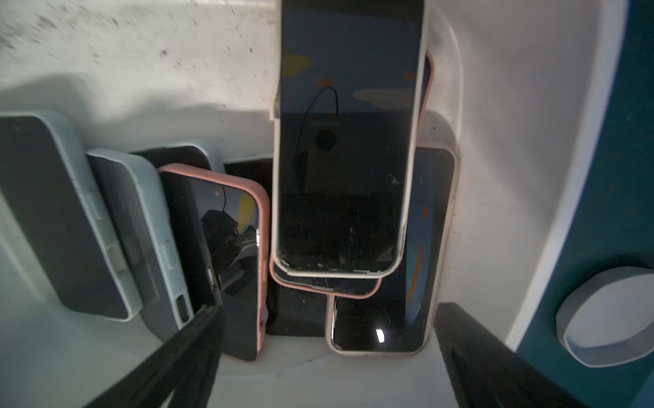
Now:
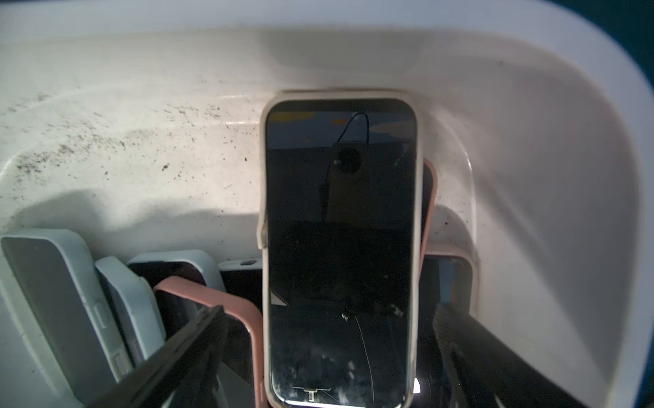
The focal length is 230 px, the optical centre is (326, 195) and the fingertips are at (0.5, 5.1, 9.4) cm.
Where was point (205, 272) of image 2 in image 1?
[211, 157]
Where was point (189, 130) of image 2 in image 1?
[192, 11]
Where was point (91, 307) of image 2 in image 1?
[84, 195]
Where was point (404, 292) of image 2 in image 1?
[402, 162]
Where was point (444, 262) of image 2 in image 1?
[432, 154]
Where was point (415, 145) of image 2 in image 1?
[420, 24]
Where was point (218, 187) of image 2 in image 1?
[220, 79]
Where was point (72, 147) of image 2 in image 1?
[54, 20]
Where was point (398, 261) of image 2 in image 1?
[398, 135]
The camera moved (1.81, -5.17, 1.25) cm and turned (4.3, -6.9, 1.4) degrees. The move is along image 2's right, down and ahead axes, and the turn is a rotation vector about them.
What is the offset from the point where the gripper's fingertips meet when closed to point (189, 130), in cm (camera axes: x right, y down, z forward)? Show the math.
In image 1: (192, 11)
Lens distortion: small, but non-square pixels can throw off triangulation
Depth by eye ≈ 13.8 cm
Right of the camera ≈ -8.2 cm
Down from the camera ≈ -3.7 cm
Offset = (right, down, depth) − fingertips = (-8.2, -3.7, 13.8) − (0.5, 5.1, 9.4) = (-8.7, -8.8, 4.4) cm
Would the fingertips close on that exact spot? no
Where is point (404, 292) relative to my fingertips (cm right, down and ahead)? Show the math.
In image 1: (402, 162)
Lens distortion: small
With the camera's turn undone = (402, 162) rotated by (-4.3, 6.9, -1.4) degrees = (433, 176)
Shift in y = 176 − 292 = -116 px
Pixels from centre = 176 − 195 = -19 px
Depth = (focal length × move down − pixels from centre × move ahead) ÷ shift = (230 × (-5.17) − (-19) × 1.25) ÷ (-116) = (-1189.1 − (-23.75)) ÷ (-116) = -1165.35 ÷ (-116) = 10.0 cm
Right of the camera ≈ 3.5 cm
Down from the camera ≈ 4.0 cm
Offset = (right, down, depth) − fingertips = (3.5, 4.0, 10.0) − (0.5, 5.1, 9.4) = (3.0, -1.1, 0.6) cm
Would the fingertips close on that exact spot? maybe
